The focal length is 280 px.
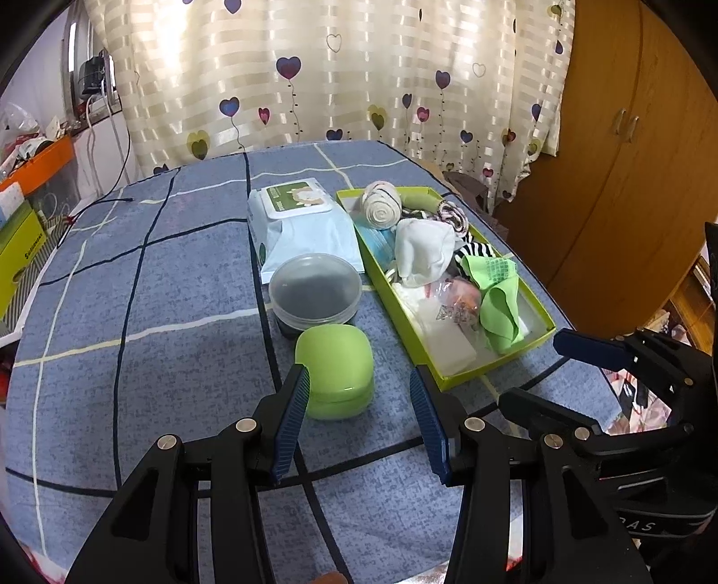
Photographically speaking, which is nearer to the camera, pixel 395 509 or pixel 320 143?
pixel 395 509

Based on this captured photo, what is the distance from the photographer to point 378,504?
153mm

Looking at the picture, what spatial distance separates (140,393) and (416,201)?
35.8 cm

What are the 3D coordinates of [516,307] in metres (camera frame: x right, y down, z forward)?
(0.150, 0.006, 0.229)

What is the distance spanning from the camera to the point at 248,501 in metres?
0.048

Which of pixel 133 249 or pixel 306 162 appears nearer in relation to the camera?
pixel 133 249

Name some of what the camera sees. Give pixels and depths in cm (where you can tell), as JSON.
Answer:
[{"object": "blue-clothed table", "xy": [135, 315], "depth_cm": 23.0}, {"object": "clear-lidded jar", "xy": [314, 292]}, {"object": "wipes pack", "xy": [301, 225], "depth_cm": 23.8}, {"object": "green lidded box", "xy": [337, 369], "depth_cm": 16.0}]

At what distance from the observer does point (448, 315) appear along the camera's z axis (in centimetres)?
22.5

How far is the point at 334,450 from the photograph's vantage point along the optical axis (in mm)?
179

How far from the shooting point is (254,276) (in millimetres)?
280

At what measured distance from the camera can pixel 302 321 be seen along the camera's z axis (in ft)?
0.603

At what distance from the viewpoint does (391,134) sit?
673 mm

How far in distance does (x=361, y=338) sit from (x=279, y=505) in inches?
5.19

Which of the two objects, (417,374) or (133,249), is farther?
(133,249)

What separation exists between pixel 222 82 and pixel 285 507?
714 millimetres

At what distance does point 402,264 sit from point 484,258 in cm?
7.7

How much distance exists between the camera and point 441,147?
81.6cm

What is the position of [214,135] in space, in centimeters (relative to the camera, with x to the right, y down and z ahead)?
(-32.4, -37.6, 48.3)
